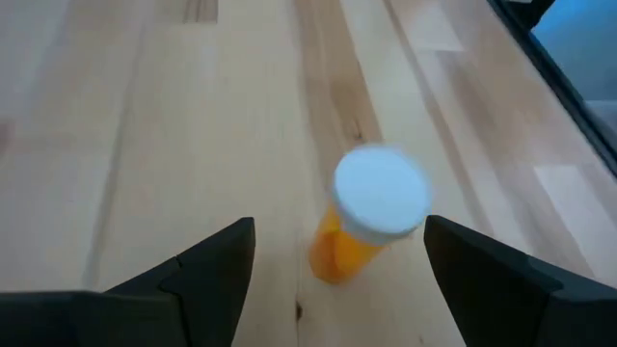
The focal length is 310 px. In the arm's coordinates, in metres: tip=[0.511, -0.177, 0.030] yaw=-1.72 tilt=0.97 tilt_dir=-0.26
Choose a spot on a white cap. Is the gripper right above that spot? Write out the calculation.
White cap: at (383, 189)
Spot straight below the gripper: (340, 231)
Offset right in the picture ≈ 0.003 m
Offset up in the picture ≈ -0.004 m
Picture right, in the arm's axes = (cos(yaw), sin(yaw)) = (cos(-1.72), sin(-1.72)) = (-0.149, -0.989)
Picture up, in the arm's axes = (-sin(yaw), cos(yaw)) = (0.989, -0.149)
Move = offset right × picture right + offset up × picture up = 0.003 × (-0.149, -0.989) + (-0.004) × (0.989, -0.149) = (-0.004, -0.002) m
Goal = tip + move = (0.511, -0.177) + (-0.004, -0.002) = (0.507, -0.179) m
Length of the move = √((-0.004)² + (-0.002)²) = 0.004 m
Lined up (within 0.02 m)? 0.004 < 0.02, so yes
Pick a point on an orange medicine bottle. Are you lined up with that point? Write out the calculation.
Orange medicine bottle: at (363, 224)
Spot straight below the gripper: (340, 231)
Offset right in the picture ≈ -0.002 m
Offset up in the picture ≈ -0.012 m, ignoring height (the point only appears above the landing spot because of the viewpoint)
Picture right, in the arm's axes = (cos(yaw), sin(yaw)) = (cos(-1.72), sin(-1.72)) = (-0.149, -0.989)
Picture up, in the arm's axes = (-sin(yaw), cos(yaw)) = (0.989, -0.149)
Move = offset right × picture right + offset up × picture up = -0.002 × (-0.149, -0.989) + (-0.012) × (0.989, -0.149) = (-0.012, 0.004) m
Goal = tip + move = (0.511, -0.177) + (-0.012, 0.004) = (0.499, -0.173) m
Length of the move = √((-0.012)² + 0.004²) = 0.013 m
Lined up (within 0.02 m)? 0.013 < 0.02, so yes
